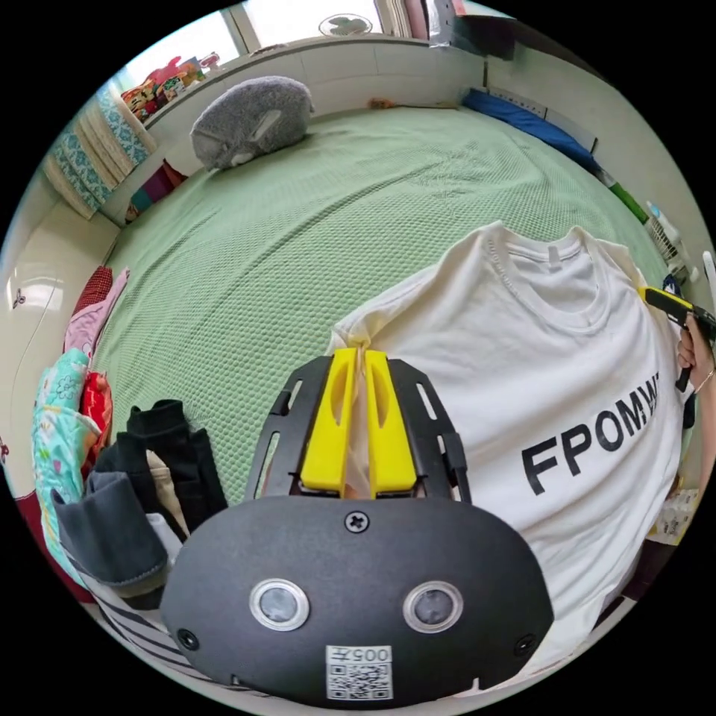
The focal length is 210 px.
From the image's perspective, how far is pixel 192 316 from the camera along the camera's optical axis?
22.4 cm

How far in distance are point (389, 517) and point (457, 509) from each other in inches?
0.78

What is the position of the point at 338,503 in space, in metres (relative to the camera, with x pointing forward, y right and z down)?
(0.050, -0.006, 0.039)

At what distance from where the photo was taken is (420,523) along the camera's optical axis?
4.5cm

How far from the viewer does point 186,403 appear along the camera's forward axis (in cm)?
18.8

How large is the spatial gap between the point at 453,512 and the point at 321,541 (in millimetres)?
37

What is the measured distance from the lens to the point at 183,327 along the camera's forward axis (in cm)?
22.1

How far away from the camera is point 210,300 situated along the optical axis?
22.6cm

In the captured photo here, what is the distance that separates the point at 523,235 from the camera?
0.593ft

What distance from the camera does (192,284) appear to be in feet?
0.80

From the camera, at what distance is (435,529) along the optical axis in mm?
44

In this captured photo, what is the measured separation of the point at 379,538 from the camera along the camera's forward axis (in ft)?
0.14

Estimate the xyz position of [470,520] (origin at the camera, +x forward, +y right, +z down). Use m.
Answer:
(0.044, 0.031, 0.044)

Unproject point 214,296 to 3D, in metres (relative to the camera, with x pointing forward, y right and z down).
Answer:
(0.227, -0.191, -0.087)
